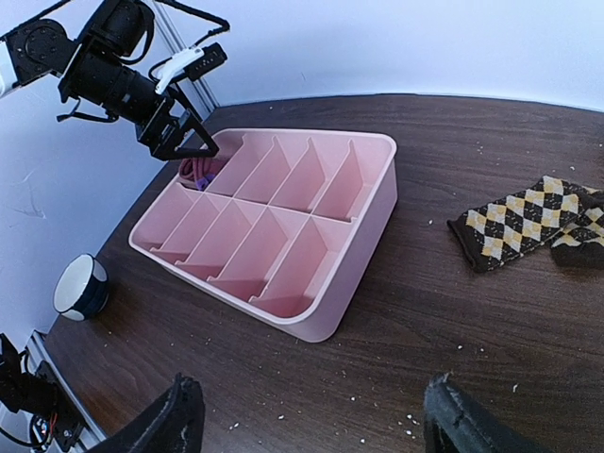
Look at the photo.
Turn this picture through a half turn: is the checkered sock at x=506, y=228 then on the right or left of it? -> Left
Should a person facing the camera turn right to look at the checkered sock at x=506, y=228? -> No
